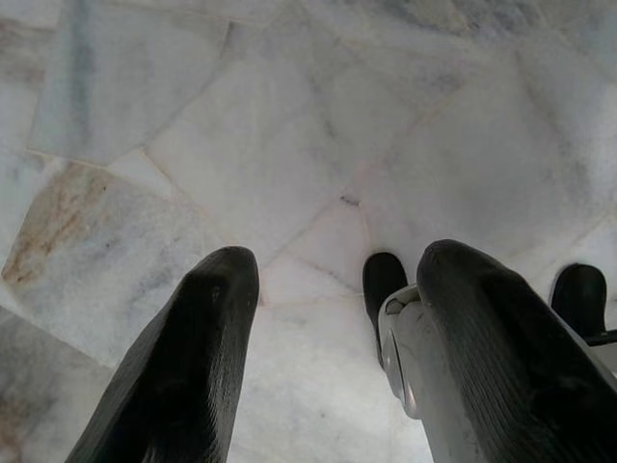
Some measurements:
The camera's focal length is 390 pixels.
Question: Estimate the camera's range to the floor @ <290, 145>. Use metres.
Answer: 0.691 m

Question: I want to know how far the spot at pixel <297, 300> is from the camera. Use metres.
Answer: 0.678 m

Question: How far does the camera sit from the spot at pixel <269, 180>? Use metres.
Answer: 0.692 m

